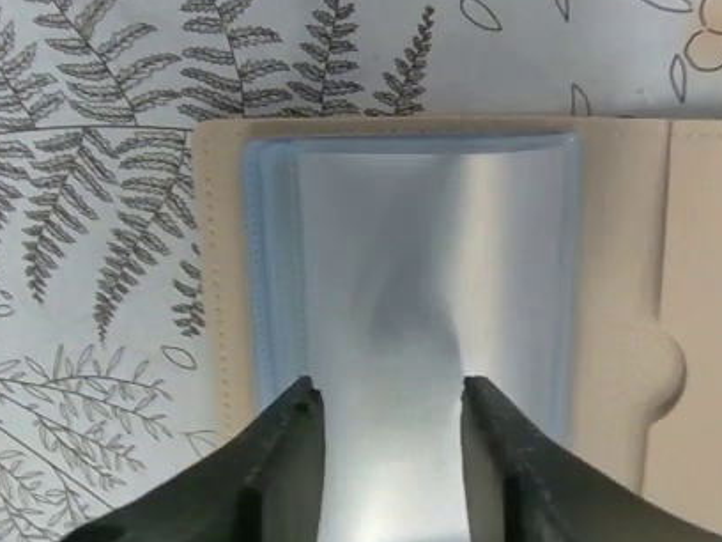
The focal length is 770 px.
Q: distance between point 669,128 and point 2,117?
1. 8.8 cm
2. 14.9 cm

2

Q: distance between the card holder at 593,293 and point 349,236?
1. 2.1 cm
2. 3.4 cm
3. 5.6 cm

3

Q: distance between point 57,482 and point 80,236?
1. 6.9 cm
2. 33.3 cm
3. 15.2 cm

1

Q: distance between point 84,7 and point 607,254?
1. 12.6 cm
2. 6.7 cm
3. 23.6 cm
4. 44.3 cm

1

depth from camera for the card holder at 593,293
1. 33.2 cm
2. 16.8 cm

2

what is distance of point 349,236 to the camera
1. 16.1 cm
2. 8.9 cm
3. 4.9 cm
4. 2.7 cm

1

